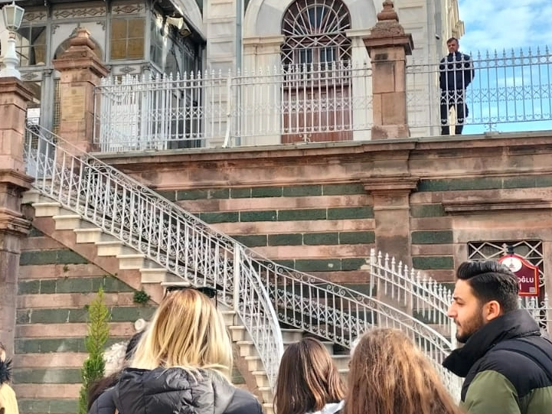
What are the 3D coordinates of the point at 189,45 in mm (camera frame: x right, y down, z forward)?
(-1991, -3720, 19923)

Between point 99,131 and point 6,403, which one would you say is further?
point 99,131

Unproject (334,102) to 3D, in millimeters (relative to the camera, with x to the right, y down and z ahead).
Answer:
(930, -1643, 13679)

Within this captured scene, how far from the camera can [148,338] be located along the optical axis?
326cm

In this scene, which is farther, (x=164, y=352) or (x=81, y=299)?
(x=81, y=299)

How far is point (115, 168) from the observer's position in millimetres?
13803

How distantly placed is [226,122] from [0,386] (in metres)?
12.4

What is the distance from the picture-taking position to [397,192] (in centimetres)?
1275

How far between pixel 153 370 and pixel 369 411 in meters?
0.76

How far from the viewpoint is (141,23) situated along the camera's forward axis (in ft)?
58.2

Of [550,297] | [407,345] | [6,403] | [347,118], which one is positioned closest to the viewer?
[407,345]

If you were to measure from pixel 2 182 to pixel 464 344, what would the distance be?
9966 millimetres

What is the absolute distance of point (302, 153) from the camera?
1311 centimetres

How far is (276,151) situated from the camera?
13.2 meters

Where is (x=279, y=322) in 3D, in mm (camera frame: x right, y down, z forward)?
(41, 1551, 11744)

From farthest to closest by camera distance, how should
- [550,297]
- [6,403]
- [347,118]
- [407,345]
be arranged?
[347,118], [550,297], [6,403], [407,345]

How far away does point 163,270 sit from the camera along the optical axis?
1201cm

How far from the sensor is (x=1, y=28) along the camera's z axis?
2125 centimetres

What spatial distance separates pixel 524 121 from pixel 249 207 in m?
4.28

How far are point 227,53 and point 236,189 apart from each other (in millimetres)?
7223

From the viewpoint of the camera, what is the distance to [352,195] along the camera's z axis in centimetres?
1299

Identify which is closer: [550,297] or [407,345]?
[407,345]

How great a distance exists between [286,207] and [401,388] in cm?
1026
